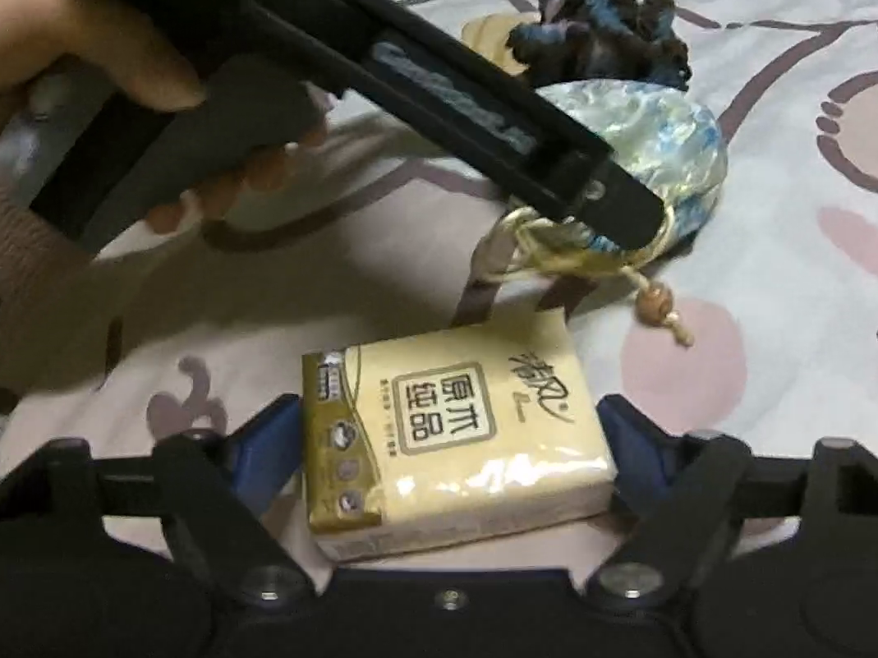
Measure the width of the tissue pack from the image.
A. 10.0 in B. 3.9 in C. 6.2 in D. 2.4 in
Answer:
D. 2.4 in
